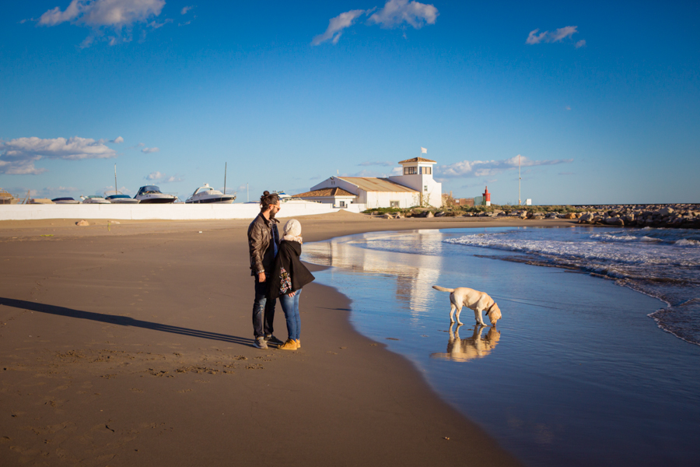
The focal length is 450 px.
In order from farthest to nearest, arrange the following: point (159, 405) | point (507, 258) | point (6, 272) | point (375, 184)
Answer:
1. point (375, 184)
2. point (507, 258)
3. point (6, 272)
4. point (159, 405)

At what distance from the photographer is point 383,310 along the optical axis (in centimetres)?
719

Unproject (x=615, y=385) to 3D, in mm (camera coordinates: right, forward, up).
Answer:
(2422, 4125, -1387)

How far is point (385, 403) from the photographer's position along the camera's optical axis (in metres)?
3.66

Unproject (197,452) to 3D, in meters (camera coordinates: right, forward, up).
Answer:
(-0.94, 2.79, -1.35)

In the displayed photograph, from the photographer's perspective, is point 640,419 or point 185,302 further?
point 185,302

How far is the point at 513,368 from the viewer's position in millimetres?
4531

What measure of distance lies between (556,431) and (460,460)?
0.85 metres

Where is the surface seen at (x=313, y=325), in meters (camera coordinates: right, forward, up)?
(-0.49, 6.18, -1.26)

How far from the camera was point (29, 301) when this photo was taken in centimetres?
686

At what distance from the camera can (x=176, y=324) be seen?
5926mm

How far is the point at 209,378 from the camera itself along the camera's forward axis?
4008 mm

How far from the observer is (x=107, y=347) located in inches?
188

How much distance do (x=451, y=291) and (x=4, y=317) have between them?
231 inches

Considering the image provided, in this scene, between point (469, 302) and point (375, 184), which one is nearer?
point (469, 302)

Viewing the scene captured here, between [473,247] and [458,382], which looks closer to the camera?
[458,382]

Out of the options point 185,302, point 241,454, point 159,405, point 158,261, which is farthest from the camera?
point 158,261

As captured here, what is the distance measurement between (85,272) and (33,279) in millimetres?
1125

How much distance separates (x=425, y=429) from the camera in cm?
323

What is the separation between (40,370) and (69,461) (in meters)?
1.77

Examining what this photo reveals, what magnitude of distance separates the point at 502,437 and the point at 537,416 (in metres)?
0.49

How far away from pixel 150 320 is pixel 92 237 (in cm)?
1568

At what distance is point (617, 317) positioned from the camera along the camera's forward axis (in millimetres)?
6848
